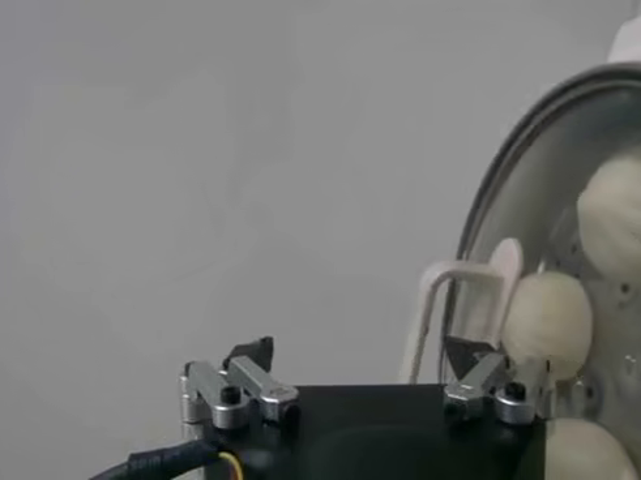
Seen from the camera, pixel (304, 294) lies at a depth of 0.567 metres.
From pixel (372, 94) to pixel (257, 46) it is 0.150 metres.
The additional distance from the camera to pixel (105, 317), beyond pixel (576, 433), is 0.319 metres.
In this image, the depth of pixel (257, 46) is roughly 0.522 metres.
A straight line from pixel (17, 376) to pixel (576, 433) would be 0.668 metres long.
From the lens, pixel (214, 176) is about 0.547 metres away.
